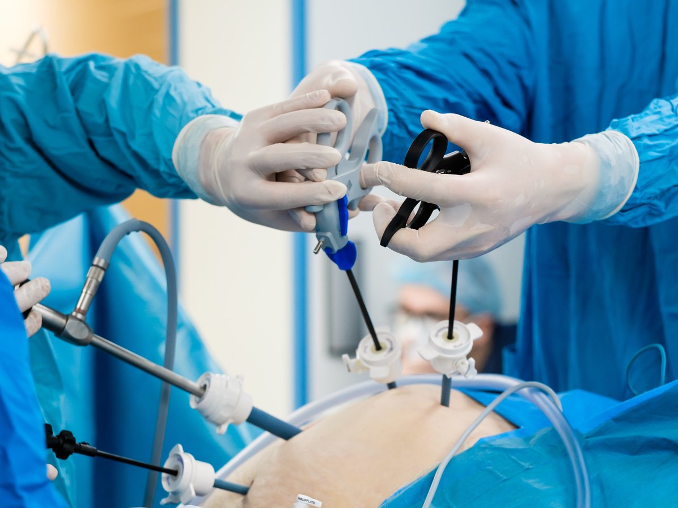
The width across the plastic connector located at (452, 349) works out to 1.8 in.
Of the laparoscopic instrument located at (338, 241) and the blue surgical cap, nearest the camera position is the laparoscopic instrument.
